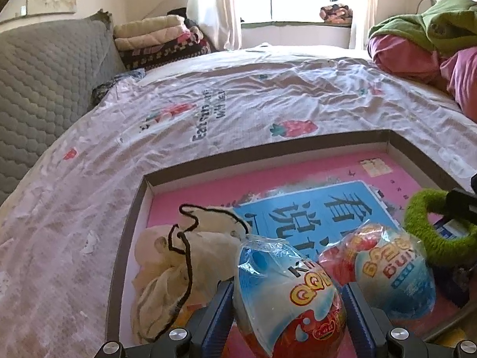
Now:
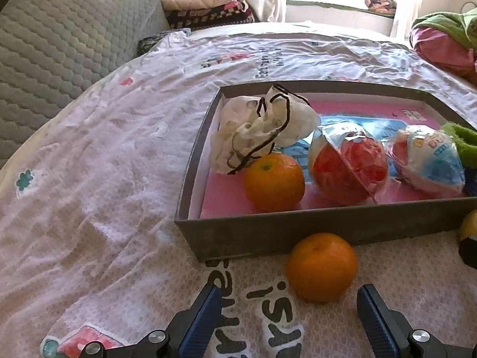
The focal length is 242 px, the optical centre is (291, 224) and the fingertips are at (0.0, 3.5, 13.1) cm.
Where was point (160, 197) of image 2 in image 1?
[98, 339]
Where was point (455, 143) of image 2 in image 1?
[424, 242]
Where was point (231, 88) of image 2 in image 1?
[158, 174]
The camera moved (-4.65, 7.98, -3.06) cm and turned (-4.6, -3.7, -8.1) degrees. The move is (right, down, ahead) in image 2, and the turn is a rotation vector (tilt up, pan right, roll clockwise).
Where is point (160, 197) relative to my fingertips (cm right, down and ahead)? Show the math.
In image 1: (98, 339)
Lens distortion: too large to triangulate
Depth ≈ 17.3 cm
Right of the camera ≈ -10.5 cm
Down from the camera ≈ -2.2 cm
Offset = (right, down, depth) - fingertips = (-10.5, -2.2, 17.3) - (0.0, 3.5, 13.1) = (-10.5, -5.7, 4.2) cm
Between the fingers? no
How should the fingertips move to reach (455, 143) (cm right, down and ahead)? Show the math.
In image 1: (424, 242)
Lens distortion: too large to triangulate
Depth ≈ 16.3 cm
Right of the camera ≈ 14.0 cm
Down from the camera ≈ -7.0 cm
Offset = (right, down, depth) - fingertips = (14.0, -7.0, 16.3) - (0.0, 3.5, 13.1) = (14.0, -10.5, 3.2) cm
Between the fingers? no
